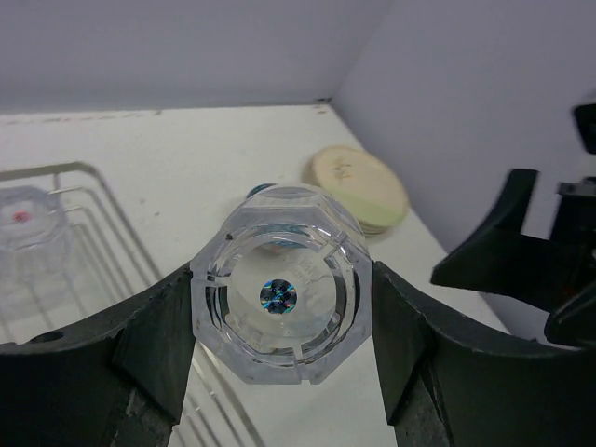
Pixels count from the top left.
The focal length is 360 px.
What's the range from the camera to the surface at x=100, y=29? Answer: The image puts the surface at x=100, y=29 at a depth of 498mm.
How much extra distance from the camera does the surface at x=359, y=31 have compared with the surface at x=552, y=292? Answer: Subtracting the depth of the surface at x=552, y=292 from that of the surface at x=359, y=31 gives 549mm.
Camera-to-surface at x=94, y=158 range? Answer: The depth of the surface at x=94, y=158 is 513mm.
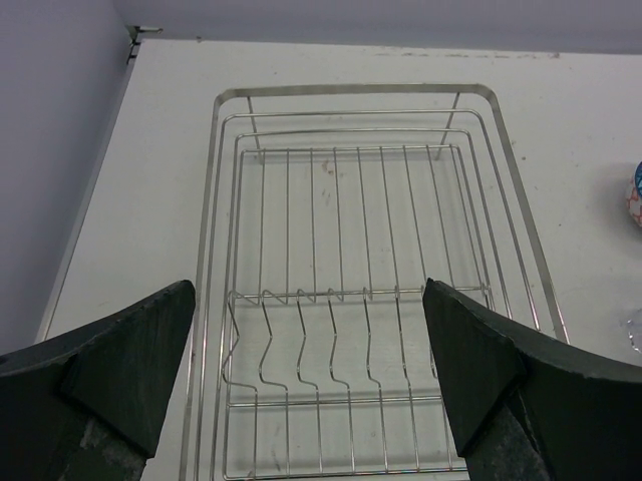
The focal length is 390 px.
What's the range from the camera to the surface at x=566, y=382? Answer: The image puts the surface at x=566, y=382 at a depth of 62mm.
How much extra distance from the camera does the surface at x=88, y=64 have compared with the surface at x=0, y=243? Answer: Subtracting the depth of the surface at x=0, y=243 from that of the surface at x=88, y=64 gives 131mm.
Camera-to-surface at x=83, y=280 range? Answer: The depth of the surface at x=83, y=280 is 448mm.
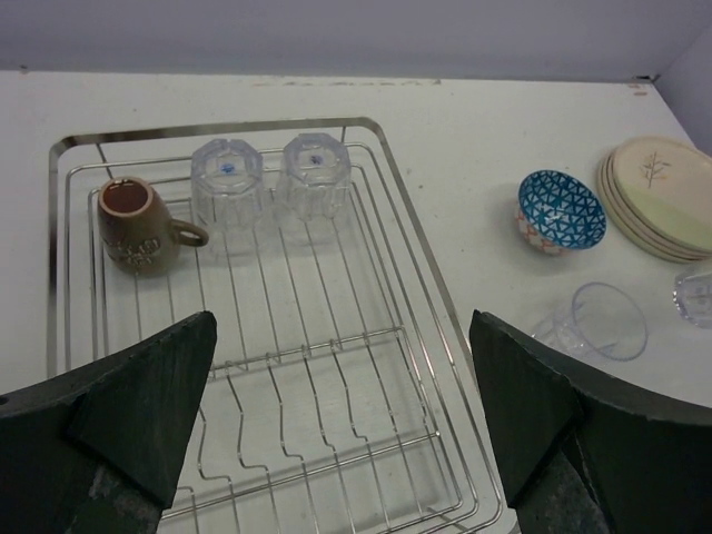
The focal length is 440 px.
What's the range from the camera to the surface at x=378, y=460? Answer: The image puts the surface at x=378, y=460 at a depth of 411mm.
How much extra distance from the camera does the surface at x=512, y=302 have compared with the surface at x=209, y=174? Answer: Subtracting the depth of the surface at x=209, y=174 from that of the surface at x=512, y=302 gives 134mm.
Camera-to-surface at x=316, y=141 range? Answer: The depth of the surface at x=316, y=141 is 425mm.
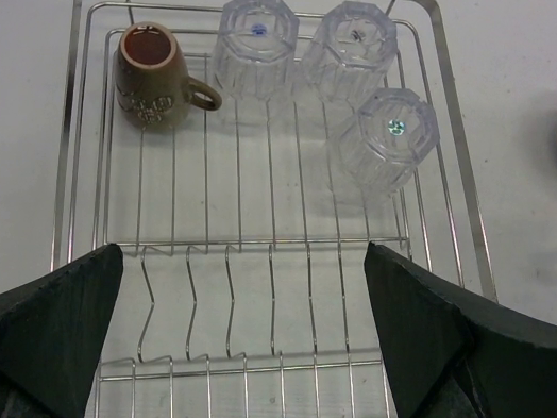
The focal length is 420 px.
What's the range from the camera to the surface at x=297, y=20? Answer: The image puts the surface at x=297, y=20 at a depth of 336mm.
Camera-to-surface at x=277, y=373 range? Answer: The depth of the surface at x=277, y=373 is 371mm.
